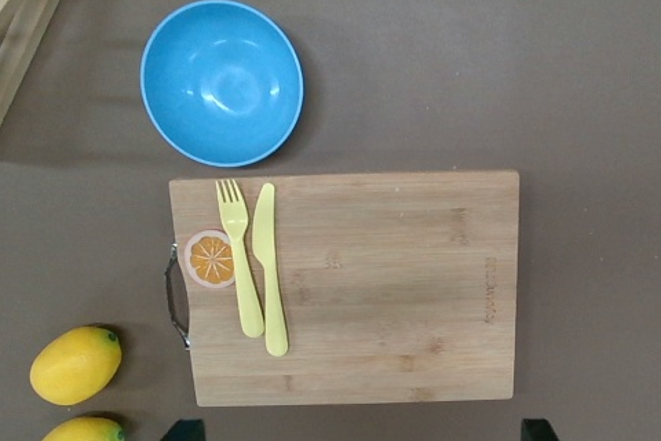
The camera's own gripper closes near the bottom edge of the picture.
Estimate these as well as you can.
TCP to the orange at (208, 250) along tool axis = 0.346 meters
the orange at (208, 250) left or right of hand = left
